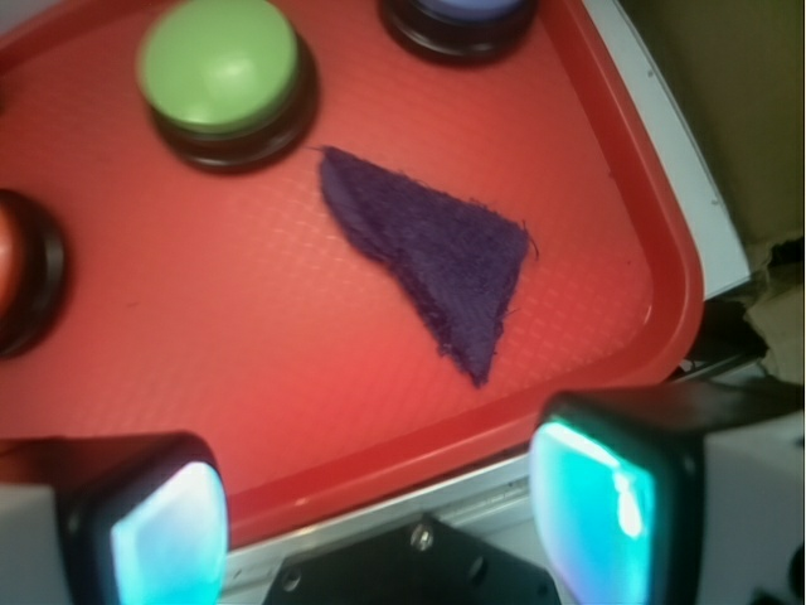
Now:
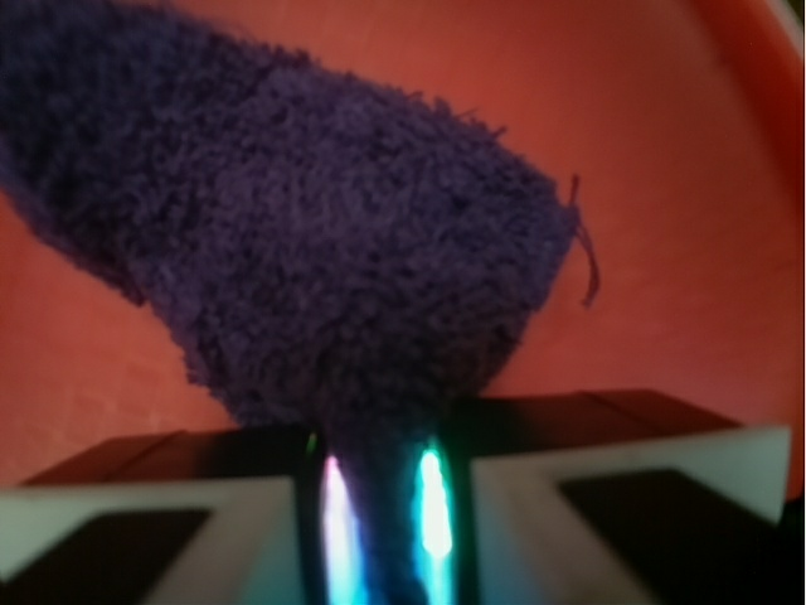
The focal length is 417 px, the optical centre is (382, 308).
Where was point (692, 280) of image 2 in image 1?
[584, 257]
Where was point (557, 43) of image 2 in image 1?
[542, 156]
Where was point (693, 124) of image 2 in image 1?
[597, 194]
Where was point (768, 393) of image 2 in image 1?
[616, 311]
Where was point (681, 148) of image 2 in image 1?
[589, 204]
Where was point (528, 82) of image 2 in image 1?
[527, 171]
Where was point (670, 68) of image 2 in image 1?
[591, 170]
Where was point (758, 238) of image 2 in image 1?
[620, 245]
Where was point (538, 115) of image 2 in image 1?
[529, 185]
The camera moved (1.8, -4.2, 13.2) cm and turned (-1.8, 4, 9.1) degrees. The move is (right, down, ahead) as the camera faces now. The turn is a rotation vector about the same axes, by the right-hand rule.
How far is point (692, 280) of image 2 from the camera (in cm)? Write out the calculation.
In image 1: (584, 257)
Lens distortion: too large to triangulate
Estimated depth ≈ 8.2 cm
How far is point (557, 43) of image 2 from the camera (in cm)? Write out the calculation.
In image 1: (542, 156)
Lens distortion: too large to triangulate
Estimated depth ≈ 8.2 cm
